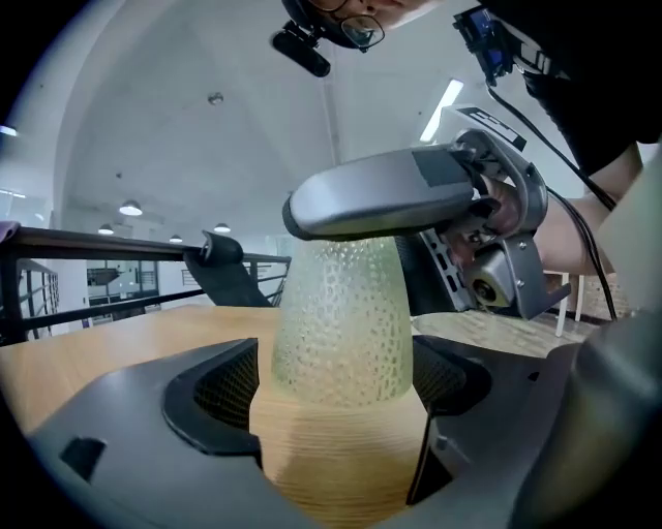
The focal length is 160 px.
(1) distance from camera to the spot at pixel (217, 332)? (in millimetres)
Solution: Roughly 288 mm.
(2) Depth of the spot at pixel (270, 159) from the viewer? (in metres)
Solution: I'd estimate 3.069 m.
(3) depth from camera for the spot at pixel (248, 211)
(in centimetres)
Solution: Roughly 478.1 cm from the viewpoint.
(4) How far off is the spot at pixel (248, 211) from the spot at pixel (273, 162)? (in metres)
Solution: approx 2.253 m
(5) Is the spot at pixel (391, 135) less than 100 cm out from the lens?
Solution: No
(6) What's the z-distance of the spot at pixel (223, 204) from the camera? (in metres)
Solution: Its depth is about 4.259 m.
